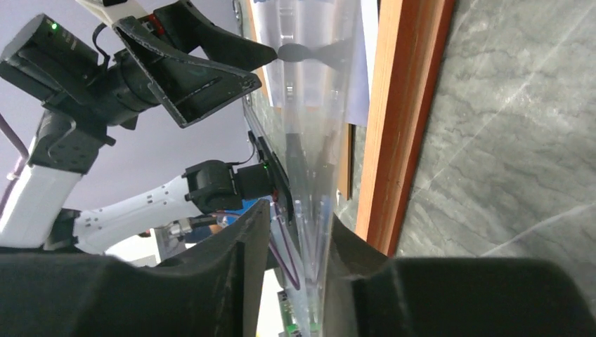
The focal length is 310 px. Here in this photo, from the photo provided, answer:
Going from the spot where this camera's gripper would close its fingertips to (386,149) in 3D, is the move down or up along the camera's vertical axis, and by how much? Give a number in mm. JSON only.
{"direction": "up", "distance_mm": 28}

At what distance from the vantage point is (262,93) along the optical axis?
1.723 feet

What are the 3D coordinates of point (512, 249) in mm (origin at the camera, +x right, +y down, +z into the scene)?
(80, 32, 116)

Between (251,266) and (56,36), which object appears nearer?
(251,266)

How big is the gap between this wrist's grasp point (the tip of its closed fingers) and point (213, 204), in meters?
0.390

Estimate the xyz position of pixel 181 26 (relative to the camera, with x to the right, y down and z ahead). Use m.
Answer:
(-0.135, -0.156, 0.335)

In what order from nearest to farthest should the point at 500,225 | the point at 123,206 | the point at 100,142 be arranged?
the point at 500,225, the point at 100,142, the point at 123,206

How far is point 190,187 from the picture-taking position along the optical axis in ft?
1.663

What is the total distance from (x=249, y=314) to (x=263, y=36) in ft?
1.171

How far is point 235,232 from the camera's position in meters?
0.099

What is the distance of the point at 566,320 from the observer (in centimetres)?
3.0

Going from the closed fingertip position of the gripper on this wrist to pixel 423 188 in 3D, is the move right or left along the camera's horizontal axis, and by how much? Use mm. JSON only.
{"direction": "right", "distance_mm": 69}

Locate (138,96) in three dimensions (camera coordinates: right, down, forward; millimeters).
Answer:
(-176, -75, 323)

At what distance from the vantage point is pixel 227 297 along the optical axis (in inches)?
2.66

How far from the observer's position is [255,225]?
10.6 centimetres

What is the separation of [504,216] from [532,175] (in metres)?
0.021

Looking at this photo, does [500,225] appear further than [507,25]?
Yes

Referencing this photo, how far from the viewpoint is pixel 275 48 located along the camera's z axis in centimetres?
35.0

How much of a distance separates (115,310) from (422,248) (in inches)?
6.67

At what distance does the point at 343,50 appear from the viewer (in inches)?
7.63

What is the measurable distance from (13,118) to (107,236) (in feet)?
1.259

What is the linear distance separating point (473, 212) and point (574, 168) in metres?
0.046

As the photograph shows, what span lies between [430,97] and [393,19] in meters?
0.039

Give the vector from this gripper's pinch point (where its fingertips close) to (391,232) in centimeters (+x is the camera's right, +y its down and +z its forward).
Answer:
(6.1, 2.3, 4.3)

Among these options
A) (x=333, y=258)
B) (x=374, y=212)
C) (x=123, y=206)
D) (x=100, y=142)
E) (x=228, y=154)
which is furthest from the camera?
(x=228, y=154)

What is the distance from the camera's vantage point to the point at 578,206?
0.090m
